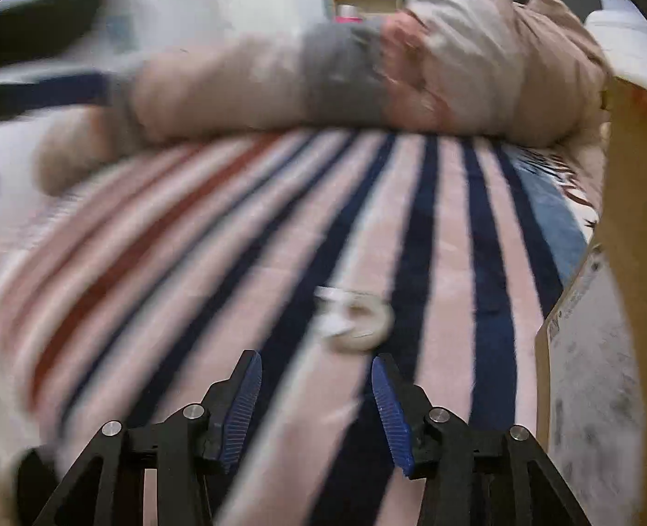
1. Of the spot at pixel (230,242) and the spot at pixel (357,146), which has the smaller depth?
The spot at pixel (230,242)
2. Find out if the spot at pixel (397,189) is farther than 20 cm from the camera
Yep
3. Based on this photo, what's the distance between the spot at pixel (298,260) and the spot at pixel (117,401)? I need it in cm.
About 18.3 cm
4. Tell me the distance from the camera to the spot at pixel (208,56). I need it in cm.
About 45.7 cm
5. Please give distance of the spot at pixel (260,209) from the spot at pixel (230,242). I need it in cm.
About 6.3 cm
6. the spot at pixel (260,209) or the spot at pixel (298,260) nearer to camera
The spot at pixel (298,260)
